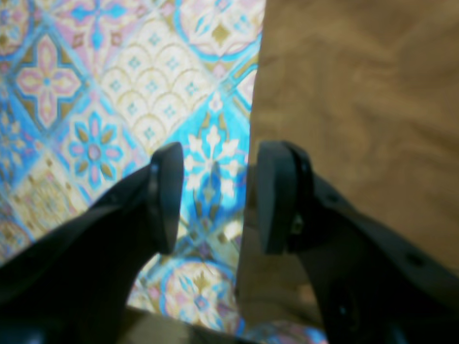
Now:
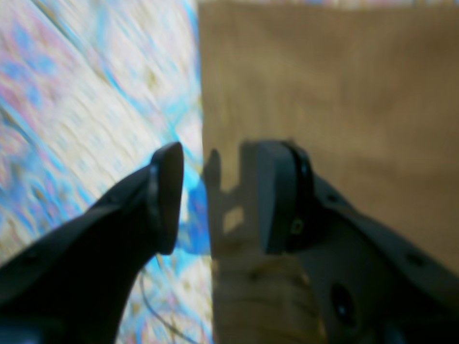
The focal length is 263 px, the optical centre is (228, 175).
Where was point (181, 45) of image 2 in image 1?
out of view
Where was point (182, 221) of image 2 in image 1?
[227, 172]
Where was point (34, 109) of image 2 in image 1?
[93, 50]
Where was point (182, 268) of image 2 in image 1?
[219, 221]
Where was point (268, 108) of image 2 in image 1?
[333, 64]
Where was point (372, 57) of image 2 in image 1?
[443, 22]
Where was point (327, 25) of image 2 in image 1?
out of view
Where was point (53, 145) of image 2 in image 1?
[106, 87]
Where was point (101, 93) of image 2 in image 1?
[165, 38]
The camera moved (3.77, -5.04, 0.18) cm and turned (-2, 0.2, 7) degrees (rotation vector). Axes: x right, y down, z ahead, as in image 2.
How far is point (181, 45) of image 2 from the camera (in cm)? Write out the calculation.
Match in image 1: out of view, so can't triangulate
Depth ≈ 20.0 cm
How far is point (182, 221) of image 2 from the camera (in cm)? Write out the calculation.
Match in image 1: (227, 172)
Lens distortion: small
Corrected for the turn = (227, 172) rotated by (2, -0.2, -7) degrees = (225, 163)
Shift in y = 163 − 221 = -58 px
Pixels from centre = 163 − 175 = -12 px
Depth = (focal length × move down − pixels from centre × move ahead) / shift = (263 × (-5.04) − (-12) × 0.18) / (-58) = (-1325.52 − (-2.16)) / (-58) = -1323.36 / (-58) = 22.8 cm
